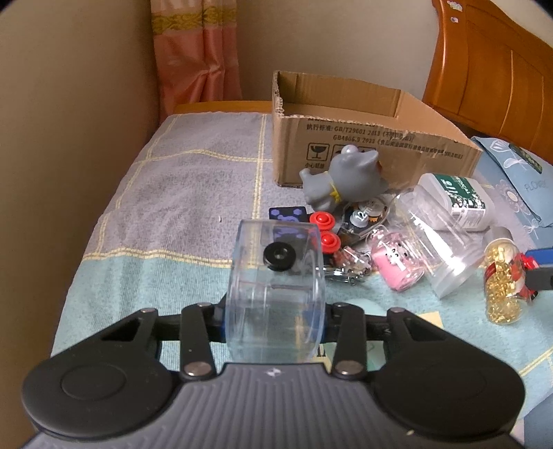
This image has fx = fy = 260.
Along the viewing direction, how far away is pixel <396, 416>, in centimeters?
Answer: 3.9 centimeters
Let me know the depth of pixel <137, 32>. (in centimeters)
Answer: 43.0 centimeters
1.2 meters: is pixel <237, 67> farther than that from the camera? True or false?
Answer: false
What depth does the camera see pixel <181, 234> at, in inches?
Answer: 8.0 inches
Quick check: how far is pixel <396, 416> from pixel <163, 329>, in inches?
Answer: 3.3 inches
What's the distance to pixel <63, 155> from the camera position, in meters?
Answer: 0.335 meters
